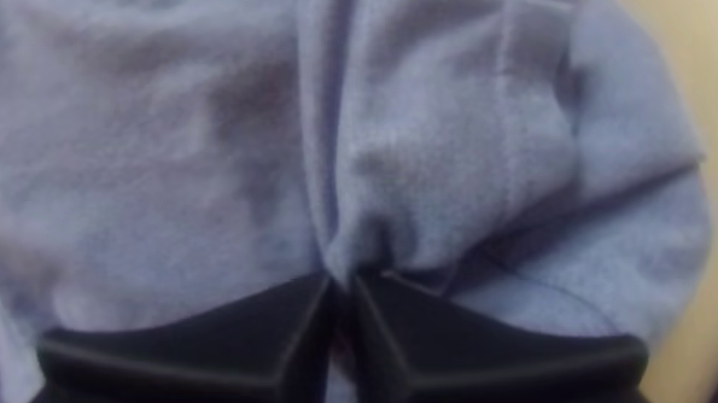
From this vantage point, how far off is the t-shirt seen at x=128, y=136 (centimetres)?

11.5 centimetres.

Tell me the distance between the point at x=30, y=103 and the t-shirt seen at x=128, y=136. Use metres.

0.041 metres.

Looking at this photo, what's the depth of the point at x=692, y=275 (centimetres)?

9.8 centimetres.

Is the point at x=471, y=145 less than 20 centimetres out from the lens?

Yep.

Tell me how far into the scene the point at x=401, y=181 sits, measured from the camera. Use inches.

3.8 inches.

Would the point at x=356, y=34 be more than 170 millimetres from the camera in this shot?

Nope.

